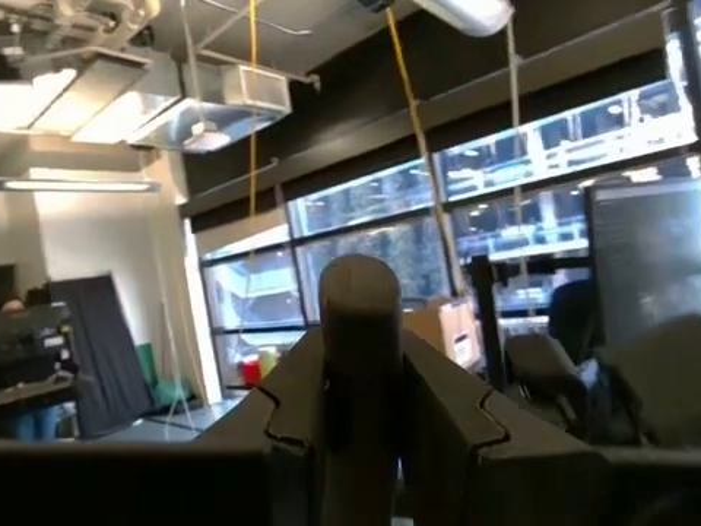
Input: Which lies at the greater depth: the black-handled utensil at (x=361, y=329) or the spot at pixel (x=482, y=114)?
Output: The spot at pixel (x=482, y=114)
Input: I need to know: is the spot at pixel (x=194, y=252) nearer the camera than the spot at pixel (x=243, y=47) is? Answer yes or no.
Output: No
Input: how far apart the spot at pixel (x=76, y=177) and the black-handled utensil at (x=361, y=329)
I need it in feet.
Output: Around 16.7 ft
